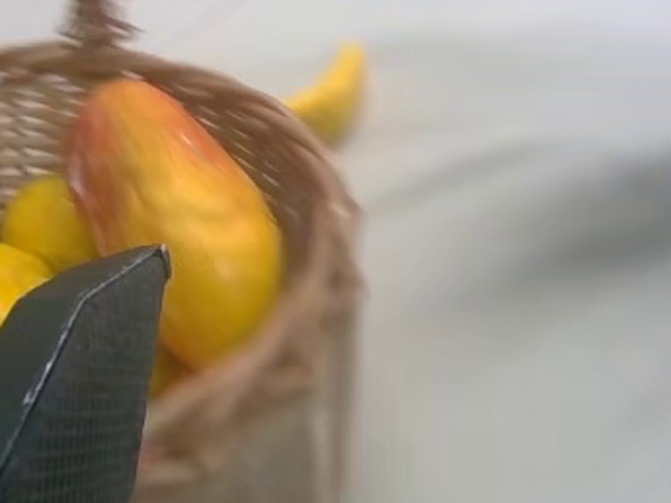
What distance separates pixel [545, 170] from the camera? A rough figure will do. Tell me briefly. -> Pixel [545, 170] sits about 395 mm away.
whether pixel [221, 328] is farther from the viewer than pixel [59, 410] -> Yes
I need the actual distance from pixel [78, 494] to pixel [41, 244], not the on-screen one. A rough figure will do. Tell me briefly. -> My estimate is 188 mm.
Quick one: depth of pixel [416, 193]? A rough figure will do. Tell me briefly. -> Somewhere near 372 mm.
